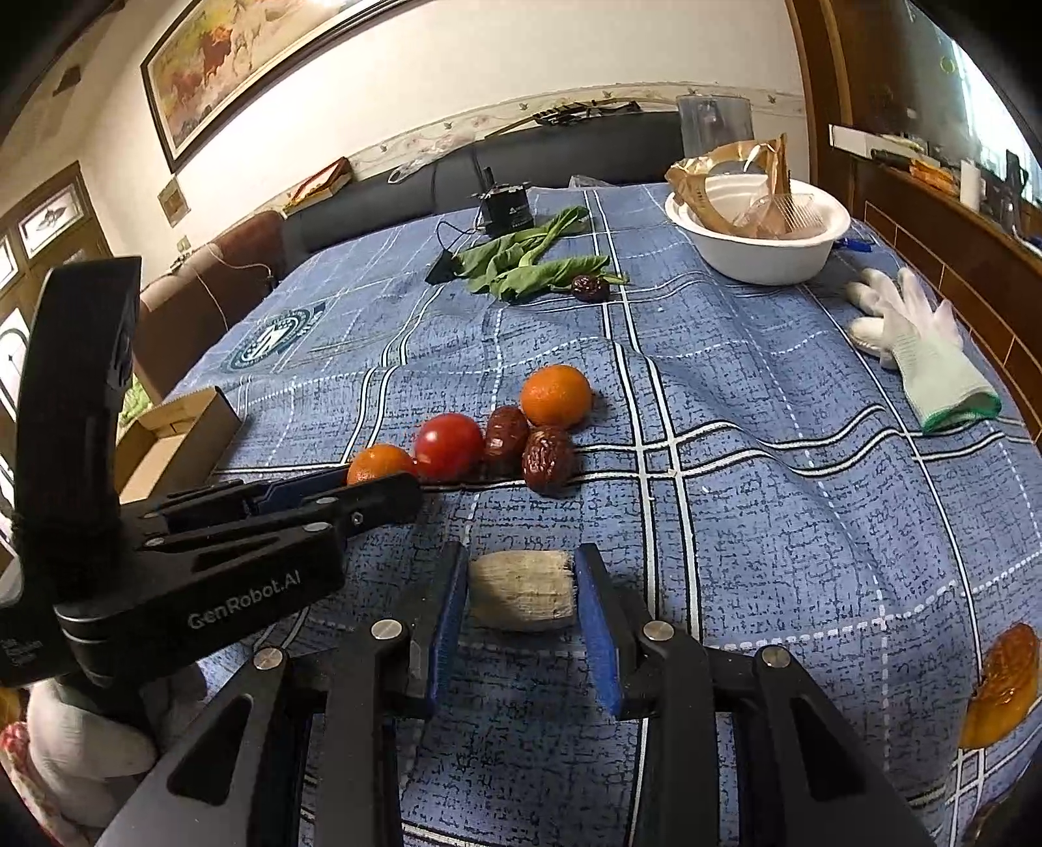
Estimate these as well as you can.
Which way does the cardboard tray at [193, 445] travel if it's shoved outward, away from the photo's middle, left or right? left
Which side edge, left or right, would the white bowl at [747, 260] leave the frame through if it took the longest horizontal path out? left
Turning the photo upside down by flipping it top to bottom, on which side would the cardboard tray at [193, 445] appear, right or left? left
